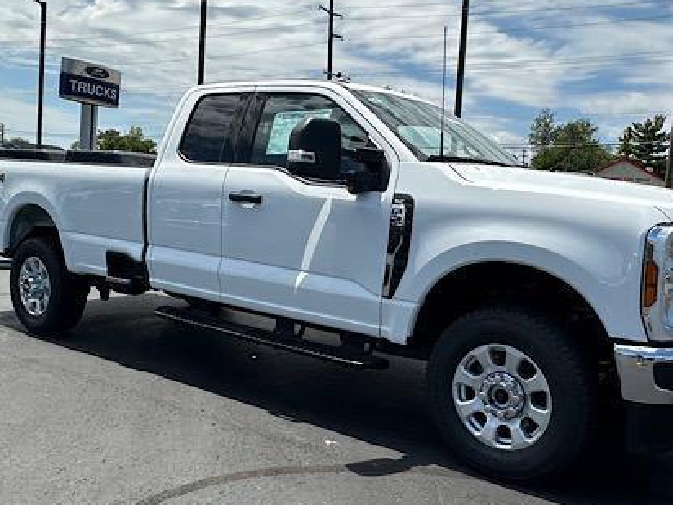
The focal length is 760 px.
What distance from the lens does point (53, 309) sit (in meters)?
6.55

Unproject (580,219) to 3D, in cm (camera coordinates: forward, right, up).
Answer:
(355, 116, 16)

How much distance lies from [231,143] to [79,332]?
275cm

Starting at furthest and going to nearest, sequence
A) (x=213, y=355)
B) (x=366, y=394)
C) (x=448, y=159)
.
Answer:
1. (x=213, y=355)
2. (x=366, y=394)
3. (x=448, y=159)

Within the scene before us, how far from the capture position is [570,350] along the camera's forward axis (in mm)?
3609

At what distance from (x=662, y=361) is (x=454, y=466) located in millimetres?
1258

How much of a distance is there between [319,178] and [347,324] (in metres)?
0.89

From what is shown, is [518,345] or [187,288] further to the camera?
[187,288]

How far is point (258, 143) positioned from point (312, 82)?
1.81ft

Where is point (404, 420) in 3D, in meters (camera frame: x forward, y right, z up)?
(4.81, 0.43, -1.06)

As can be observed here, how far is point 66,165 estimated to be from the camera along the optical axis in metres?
6.41

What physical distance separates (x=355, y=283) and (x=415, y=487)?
1.23 meters

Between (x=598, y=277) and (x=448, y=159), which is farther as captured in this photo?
(x=448, y=159)

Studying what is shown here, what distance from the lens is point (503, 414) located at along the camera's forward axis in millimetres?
3834

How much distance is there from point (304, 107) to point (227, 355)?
2.38 m

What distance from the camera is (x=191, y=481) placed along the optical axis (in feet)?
12.4

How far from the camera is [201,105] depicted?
5.61m

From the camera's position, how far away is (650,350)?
11.0ft

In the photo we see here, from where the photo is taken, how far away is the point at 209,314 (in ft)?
18.8

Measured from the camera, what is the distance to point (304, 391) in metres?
5.41

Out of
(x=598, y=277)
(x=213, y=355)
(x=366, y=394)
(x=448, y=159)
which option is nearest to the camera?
(x=598, y=277)

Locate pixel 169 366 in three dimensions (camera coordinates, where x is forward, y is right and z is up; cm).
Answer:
(597, -128, -87)

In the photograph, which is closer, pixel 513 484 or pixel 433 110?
pixel 513 484
